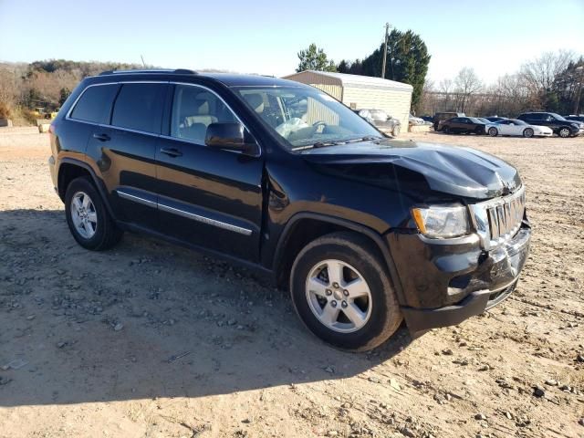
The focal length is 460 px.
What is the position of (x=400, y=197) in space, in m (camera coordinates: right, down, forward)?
(0.67, -0.13, 2.83)

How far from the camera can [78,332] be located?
347cm

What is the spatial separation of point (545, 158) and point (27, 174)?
16.3m

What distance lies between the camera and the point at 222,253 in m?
3.84

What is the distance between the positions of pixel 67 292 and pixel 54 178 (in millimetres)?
1890

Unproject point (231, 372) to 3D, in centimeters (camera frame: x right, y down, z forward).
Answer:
(-41, 103, 304)

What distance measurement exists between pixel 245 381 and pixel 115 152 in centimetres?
274

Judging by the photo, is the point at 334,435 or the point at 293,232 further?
the point at 293,232

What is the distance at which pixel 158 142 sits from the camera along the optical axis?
13.6 ft

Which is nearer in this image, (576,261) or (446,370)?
(446,370)

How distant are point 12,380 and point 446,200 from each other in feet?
9.73

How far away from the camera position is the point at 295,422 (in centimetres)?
260

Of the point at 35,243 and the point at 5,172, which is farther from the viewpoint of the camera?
the point at 5,172

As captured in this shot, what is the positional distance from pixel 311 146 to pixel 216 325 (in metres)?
1.61

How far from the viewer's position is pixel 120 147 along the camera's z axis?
4473 millimetres

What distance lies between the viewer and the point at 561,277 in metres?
4.67

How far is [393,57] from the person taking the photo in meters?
58.7

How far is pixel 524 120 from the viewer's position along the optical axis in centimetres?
3456

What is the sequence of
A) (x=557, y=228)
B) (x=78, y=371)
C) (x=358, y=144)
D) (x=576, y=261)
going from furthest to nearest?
(x=557, y=228), (x=576, y=261), (x=358, y=144), (x=78, y=371)

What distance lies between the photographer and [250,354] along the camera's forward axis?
3.26 metres

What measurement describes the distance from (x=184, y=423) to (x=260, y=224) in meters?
1.49

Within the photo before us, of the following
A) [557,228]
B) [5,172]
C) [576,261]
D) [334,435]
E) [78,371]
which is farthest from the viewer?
[5,172]

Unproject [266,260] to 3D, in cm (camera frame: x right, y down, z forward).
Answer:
(-19, 32, 352)
